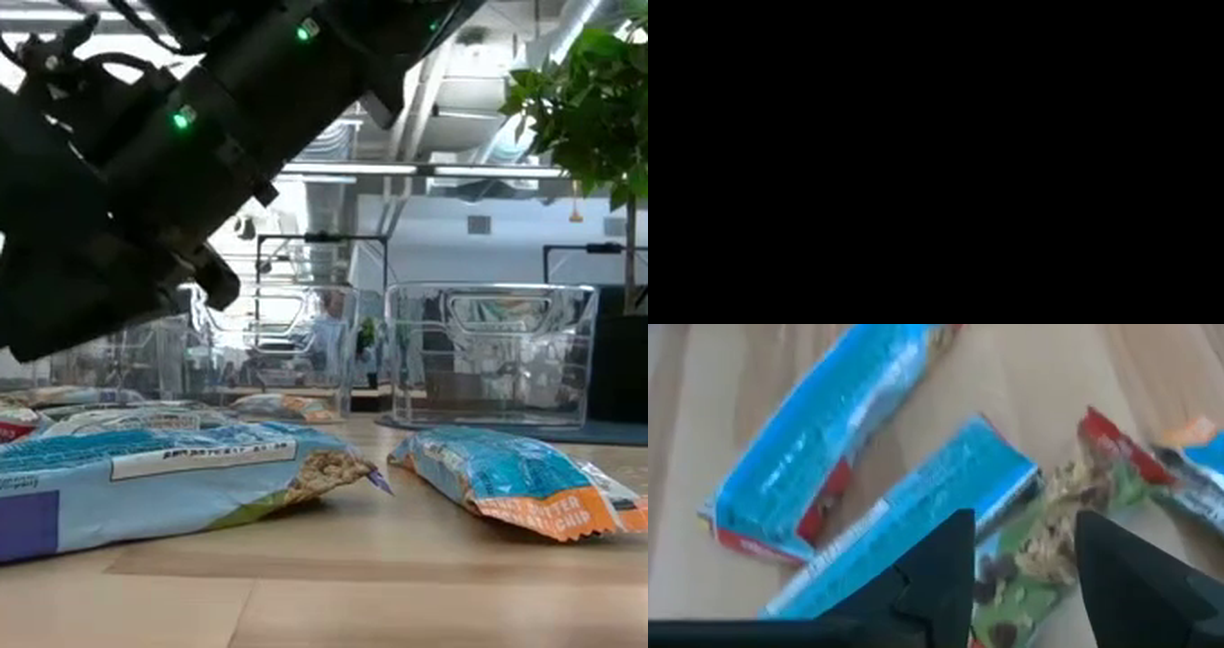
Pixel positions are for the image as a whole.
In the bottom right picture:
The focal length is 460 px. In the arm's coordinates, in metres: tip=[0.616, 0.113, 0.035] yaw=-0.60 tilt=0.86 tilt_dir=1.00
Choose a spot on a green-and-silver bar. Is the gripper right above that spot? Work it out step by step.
Green-and-silver bar: at (1059, 537)
Spot straight below the gripper: (1023, 557)
Error right in the picture: about 0.011 m
Error up in the picture: about 0.007 m
Picture right, in the arm's axes = (cos(yaw), sin(yaw)) = (cos(-0.60), sin(-0.60)) = (0.825, -0.565)
Picture up, in the arm's axes = (-sin(yaw), cos(yaw)) = (0.565, 0.825)
Move = error right * picture right + error up * picture up = 0.011 * (0.825, -0.565) + 0.007 * (0.565, 0.825) = (0.013, 0.000) m
New position = tip + move = (0.616, 0.113) + (0.013, 0.000) = (0.629, 0.113) m
Length of the move = sqrt(0.013^2 + 0.000^2) = 0.013 m
Lined up (within 0.02 m)? 0.013 < 0.02, so yes
